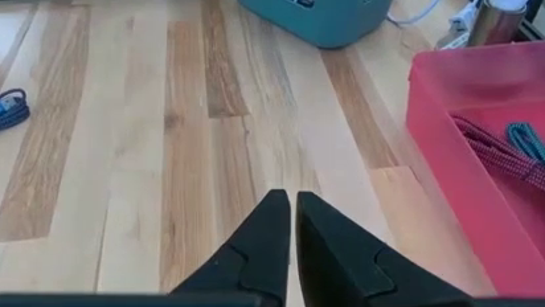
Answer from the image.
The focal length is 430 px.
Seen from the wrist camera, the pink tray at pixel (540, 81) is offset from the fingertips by 0.268 meters to the right.
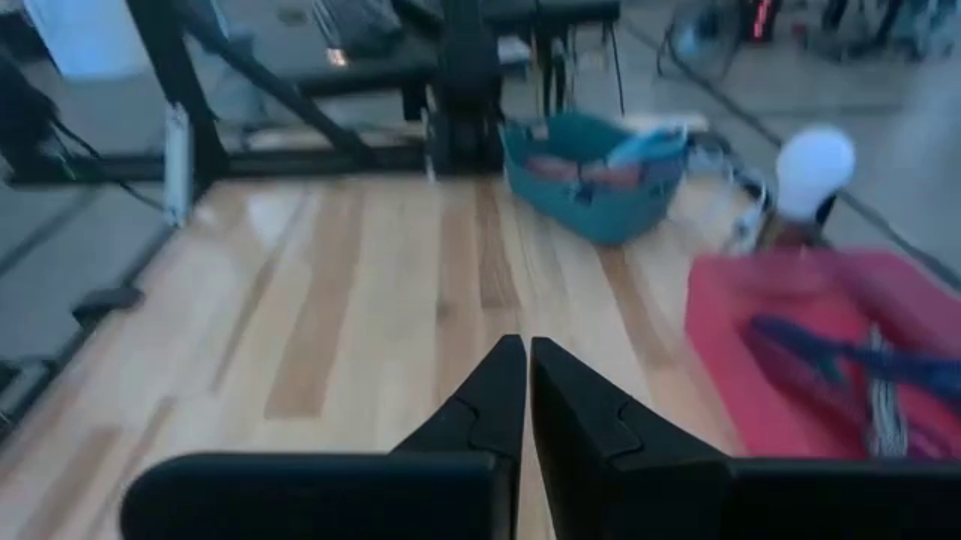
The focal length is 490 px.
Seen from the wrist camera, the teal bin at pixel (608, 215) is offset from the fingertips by 0.123 meters to the right.
